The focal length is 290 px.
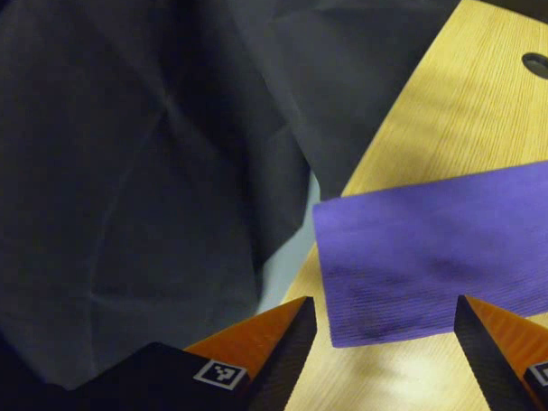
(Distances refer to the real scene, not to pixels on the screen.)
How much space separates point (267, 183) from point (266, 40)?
390 millimetres

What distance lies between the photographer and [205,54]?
471mm

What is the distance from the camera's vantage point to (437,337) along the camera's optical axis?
17.6 cm

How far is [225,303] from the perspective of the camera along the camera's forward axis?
2.190 ft

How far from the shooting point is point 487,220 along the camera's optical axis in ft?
0.613

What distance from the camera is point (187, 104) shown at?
48.8cm

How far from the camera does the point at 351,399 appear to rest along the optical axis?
184mm

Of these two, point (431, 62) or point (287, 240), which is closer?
point (431, 62)

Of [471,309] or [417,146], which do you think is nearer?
[471,309]

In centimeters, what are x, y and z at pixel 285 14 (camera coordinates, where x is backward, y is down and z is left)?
(-45.0, -40.8, 1.5)

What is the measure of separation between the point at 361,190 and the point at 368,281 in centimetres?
8.9

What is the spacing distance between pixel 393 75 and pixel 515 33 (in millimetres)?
291

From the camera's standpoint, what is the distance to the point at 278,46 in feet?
1.663

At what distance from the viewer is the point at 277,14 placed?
448mm

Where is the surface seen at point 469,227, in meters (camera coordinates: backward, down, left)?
(-0.192, 0.023, -0.153)

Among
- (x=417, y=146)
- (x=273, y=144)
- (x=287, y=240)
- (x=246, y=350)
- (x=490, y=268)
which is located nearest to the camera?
(x=246, y=350)

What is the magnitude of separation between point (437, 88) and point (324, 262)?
0.236 meters

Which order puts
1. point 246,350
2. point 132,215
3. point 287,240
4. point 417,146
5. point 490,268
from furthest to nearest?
point 287,240 > point 132,215 > point 417,146 > point 490,268 > point 246,350

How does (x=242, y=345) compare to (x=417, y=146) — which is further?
(x=417, y=146)

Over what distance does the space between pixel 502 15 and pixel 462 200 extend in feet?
1.244

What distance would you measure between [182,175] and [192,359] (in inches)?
17.89

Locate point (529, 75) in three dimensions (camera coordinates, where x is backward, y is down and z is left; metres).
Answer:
(-0.207, -0.179, -0.287)

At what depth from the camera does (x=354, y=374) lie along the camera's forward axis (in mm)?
191
